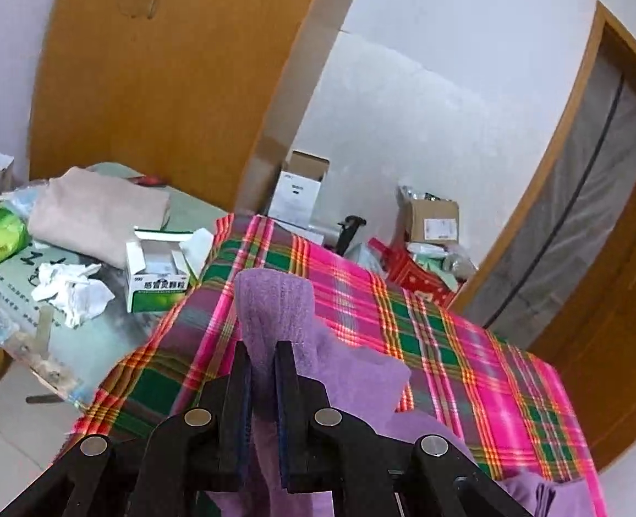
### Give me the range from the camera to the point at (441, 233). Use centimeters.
Maybe 121.4 centimeters.

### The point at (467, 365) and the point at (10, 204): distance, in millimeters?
823 millimeters

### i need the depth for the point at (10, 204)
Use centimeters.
The point at (10, 204) sits about 41.0 centimeters away.

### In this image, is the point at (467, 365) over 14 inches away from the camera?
yes

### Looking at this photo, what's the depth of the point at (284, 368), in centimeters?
Estimated at 10.0 centimeters.

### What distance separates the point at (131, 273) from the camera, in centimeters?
About 40.6 centimeters.

